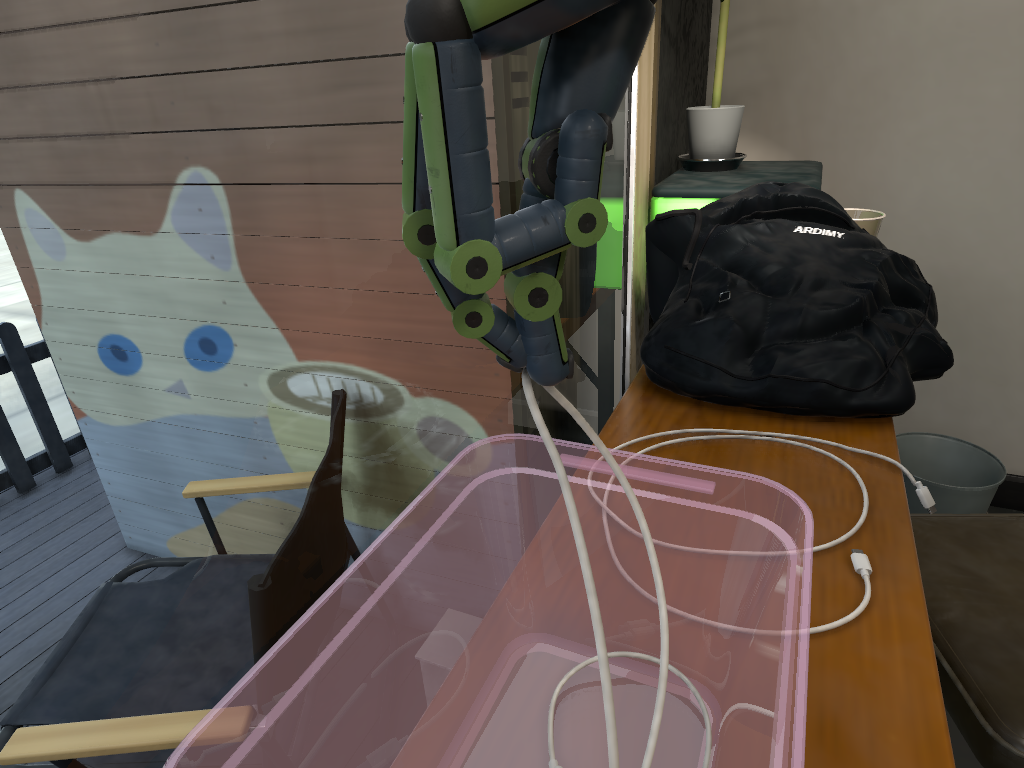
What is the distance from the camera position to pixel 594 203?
186mm

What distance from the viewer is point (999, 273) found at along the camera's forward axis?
150.5 cm

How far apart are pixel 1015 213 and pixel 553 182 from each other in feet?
5.67

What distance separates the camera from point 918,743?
1.187 feet

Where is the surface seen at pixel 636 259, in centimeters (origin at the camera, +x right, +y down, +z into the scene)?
(21.4, -21.4, 108.5)

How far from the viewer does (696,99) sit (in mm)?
1491

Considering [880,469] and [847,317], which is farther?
[847,317]

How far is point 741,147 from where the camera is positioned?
1.62 m

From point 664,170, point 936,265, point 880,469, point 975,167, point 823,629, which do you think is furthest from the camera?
point 936,265

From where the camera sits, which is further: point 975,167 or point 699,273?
point 975,167

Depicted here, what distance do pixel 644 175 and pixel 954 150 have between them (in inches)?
35.35

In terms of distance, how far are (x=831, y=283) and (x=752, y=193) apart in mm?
214

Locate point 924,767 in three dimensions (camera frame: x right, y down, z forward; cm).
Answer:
(22.8, 21.2, 34.9)

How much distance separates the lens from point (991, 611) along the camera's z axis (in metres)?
0.82

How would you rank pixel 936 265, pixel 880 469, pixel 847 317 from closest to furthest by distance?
pixel 880 469
pixel 847 317
pixel 936 265

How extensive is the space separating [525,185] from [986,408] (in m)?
1.89

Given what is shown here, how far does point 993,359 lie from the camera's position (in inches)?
62.33

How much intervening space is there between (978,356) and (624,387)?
3.563ft

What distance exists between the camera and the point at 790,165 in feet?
3.97

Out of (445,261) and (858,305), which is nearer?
(445,261)

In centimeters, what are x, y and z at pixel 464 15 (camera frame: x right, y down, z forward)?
(-1.1, -8.8, 15.1)

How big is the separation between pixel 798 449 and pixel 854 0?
1.28 metres

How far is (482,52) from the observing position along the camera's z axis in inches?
6.30
